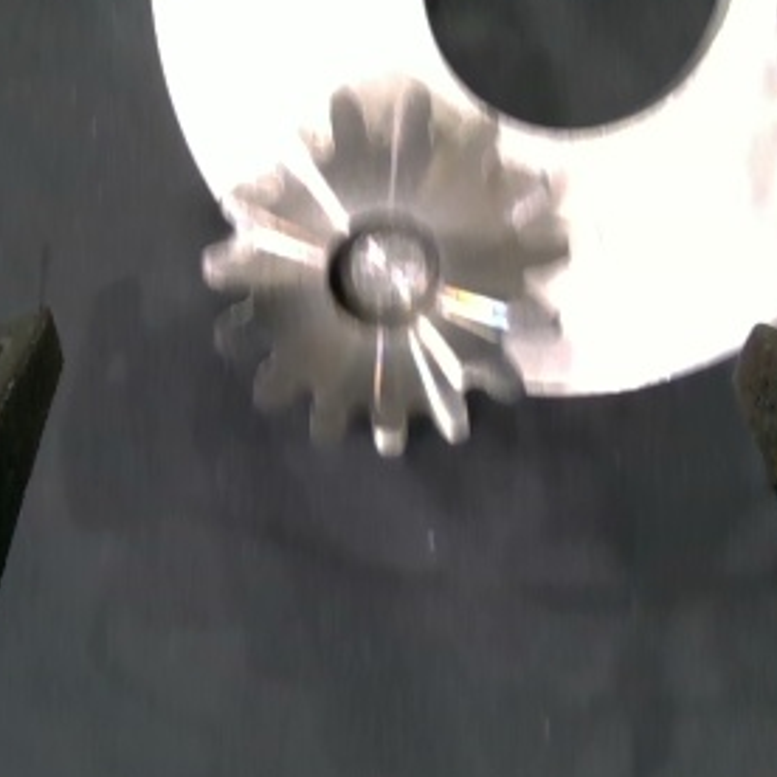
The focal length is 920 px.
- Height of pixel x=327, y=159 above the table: 3.4 centimeters
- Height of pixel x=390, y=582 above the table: 0.0 centimeters
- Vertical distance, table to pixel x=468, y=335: 3.6 centimeters
